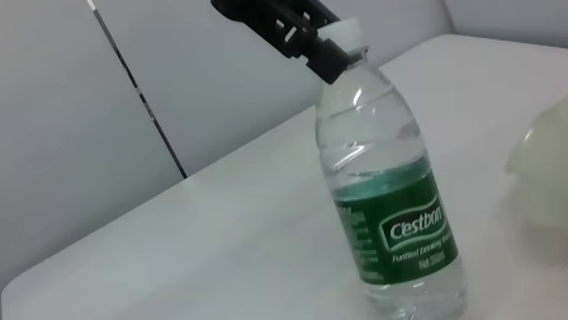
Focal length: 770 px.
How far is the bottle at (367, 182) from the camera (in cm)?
44.2
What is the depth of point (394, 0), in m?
0.906
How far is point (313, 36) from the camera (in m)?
0.442
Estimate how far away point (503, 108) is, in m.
0.679
